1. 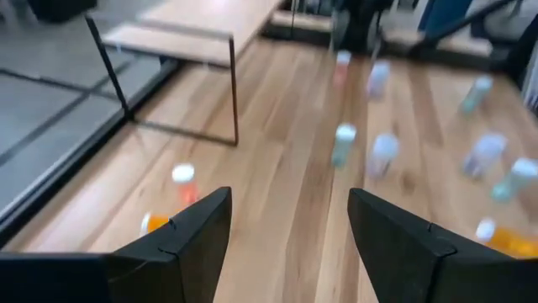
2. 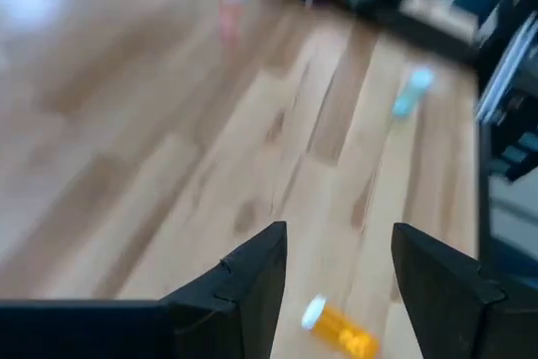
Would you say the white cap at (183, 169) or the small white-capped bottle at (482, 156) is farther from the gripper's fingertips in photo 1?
small white-capped bottle
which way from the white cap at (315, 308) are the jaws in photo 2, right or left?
right
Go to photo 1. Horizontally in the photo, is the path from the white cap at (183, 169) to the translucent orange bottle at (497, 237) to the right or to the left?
right
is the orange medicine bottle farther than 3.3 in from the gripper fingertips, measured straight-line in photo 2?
yes
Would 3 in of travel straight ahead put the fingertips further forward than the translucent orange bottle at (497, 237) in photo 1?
no
